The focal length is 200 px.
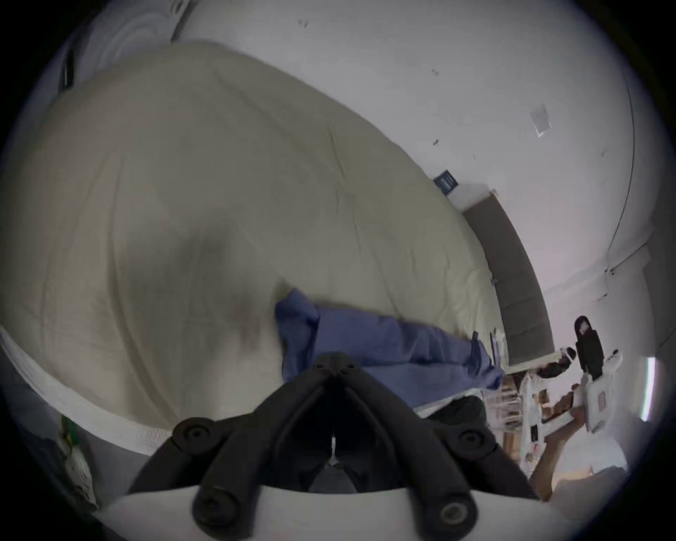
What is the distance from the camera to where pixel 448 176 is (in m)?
1.125

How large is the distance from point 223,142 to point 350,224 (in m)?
0.235

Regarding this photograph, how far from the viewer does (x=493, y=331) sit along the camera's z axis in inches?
28.46

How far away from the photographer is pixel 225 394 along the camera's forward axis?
0.424 ft

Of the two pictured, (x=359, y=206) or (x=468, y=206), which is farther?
(x=468, y=206)

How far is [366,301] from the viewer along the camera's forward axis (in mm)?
272

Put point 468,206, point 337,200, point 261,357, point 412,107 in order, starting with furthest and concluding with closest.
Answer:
point 468,206 > point 412,107 > point 337,200 > point 261,357

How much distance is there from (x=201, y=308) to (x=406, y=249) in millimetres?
375

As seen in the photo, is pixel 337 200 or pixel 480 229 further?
pixel 480 229

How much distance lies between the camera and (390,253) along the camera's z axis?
356 mm

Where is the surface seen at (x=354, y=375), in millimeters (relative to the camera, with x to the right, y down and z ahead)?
(7, 46, 80)

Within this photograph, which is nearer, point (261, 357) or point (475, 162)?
point (261, 357)

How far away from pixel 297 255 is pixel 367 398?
0.186 metres

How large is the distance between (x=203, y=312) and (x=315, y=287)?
0.124 meters

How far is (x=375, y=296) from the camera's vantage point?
0.285 m

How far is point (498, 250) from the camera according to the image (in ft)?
3.162

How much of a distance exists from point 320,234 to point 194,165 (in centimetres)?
19.2

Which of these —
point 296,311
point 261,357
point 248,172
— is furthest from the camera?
point 248,172

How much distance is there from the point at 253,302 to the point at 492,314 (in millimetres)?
1023

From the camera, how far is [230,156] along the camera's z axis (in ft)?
0.714

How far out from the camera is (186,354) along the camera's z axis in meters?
0.123

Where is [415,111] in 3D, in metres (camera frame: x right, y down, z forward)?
(0.406, -0.842, 0.781)

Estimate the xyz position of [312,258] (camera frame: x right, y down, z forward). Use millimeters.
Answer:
(-31, -16, 241)
